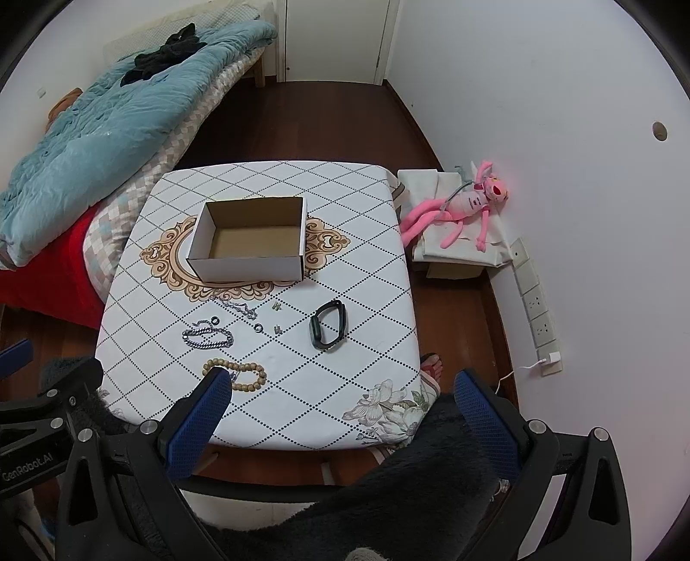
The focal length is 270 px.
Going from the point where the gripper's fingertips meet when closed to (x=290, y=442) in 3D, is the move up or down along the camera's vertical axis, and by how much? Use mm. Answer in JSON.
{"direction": "down", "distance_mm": 163}

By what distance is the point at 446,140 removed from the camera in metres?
1.078

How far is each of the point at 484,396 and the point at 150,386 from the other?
17.04 inches

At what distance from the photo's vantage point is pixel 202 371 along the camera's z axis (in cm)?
34.0

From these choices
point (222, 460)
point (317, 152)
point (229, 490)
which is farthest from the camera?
point (317, 152)

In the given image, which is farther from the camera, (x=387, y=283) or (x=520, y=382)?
(x=520, y=382)

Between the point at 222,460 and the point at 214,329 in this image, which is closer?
the point at 214,329

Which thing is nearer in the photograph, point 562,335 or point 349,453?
point 562,335

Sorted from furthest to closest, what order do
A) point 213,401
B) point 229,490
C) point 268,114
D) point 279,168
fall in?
point 268,114
point 279,168
point 229,490
point 213,401

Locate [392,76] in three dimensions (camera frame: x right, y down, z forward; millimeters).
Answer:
(407, -1788, 1628)

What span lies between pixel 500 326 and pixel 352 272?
27.15 inches

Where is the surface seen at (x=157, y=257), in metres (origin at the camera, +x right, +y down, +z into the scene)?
(-0.350, -0.067, 0.411)

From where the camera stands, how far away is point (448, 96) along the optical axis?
95.7 centimetres

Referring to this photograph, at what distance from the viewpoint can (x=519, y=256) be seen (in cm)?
72.1

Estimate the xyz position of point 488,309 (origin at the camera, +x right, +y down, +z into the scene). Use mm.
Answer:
(547, 61, 895)

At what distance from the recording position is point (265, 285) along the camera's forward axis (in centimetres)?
41.0

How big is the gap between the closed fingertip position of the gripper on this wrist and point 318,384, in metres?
0.243

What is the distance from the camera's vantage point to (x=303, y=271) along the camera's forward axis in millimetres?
393

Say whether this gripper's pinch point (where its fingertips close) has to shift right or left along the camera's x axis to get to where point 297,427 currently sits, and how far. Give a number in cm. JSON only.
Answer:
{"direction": "left", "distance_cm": 6.2}

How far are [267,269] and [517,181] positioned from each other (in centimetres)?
80.6

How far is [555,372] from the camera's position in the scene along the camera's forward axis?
21.86 inches

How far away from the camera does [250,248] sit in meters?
0.435

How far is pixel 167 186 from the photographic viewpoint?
0.493 meters

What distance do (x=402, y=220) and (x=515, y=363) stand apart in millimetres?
621

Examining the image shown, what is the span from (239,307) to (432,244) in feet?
2.017

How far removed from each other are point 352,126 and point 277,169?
1.168m

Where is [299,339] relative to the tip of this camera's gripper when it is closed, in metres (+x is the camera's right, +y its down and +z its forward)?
(-0.064, 0.031, 0.249)
